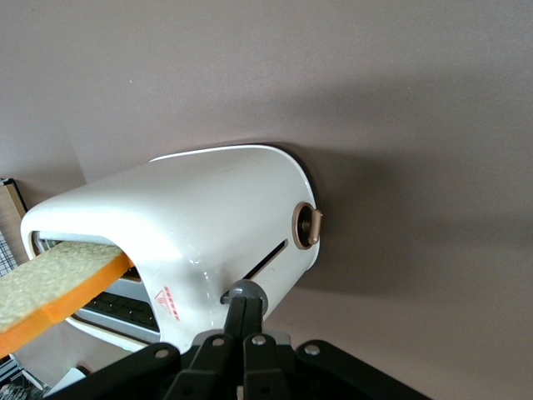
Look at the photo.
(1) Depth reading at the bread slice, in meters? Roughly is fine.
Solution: Roughly 0.20 m
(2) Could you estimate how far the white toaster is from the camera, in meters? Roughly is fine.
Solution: Roughly 0.18 m
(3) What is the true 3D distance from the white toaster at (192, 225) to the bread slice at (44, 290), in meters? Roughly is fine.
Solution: Roughly 0.11 m
